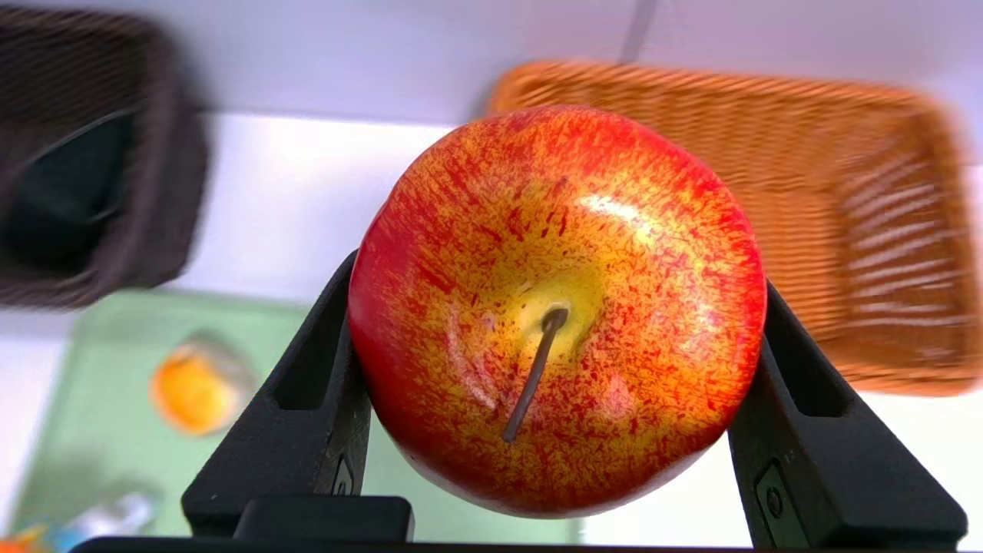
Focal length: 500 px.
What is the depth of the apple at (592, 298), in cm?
8.2
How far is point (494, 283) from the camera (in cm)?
7.6
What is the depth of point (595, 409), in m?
0.075
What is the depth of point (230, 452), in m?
0.068
